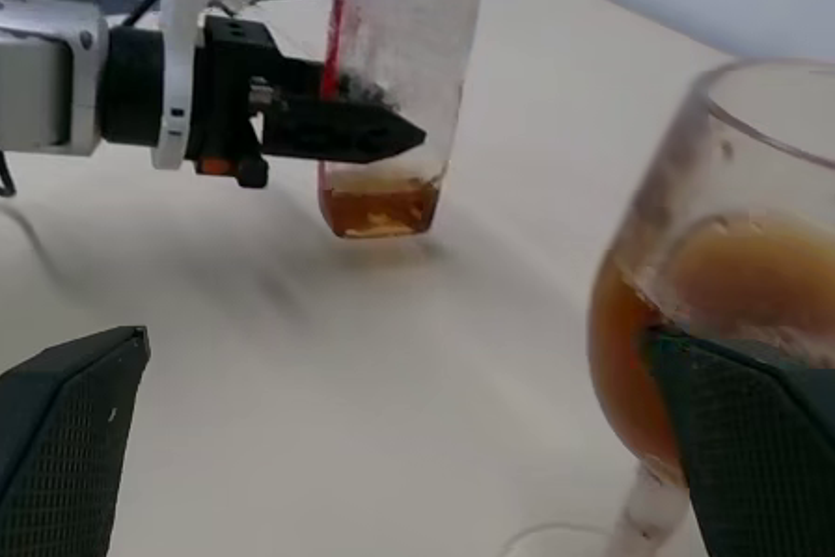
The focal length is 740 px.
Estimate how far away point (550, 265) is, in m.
0.381
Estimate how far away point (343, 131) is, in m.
0.331
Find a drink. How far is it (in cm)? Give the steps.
Location: (362, 205)
Edge pixels: (321, 205), (437, 205)
Apparent size = 437 - 321 = 116 px
Real size ~ 6.1 cm
Distance = focal length * real size / apparent size = 740 * 6.1 / 116 = 38.9 cm
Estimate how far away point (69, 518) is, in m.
0.074
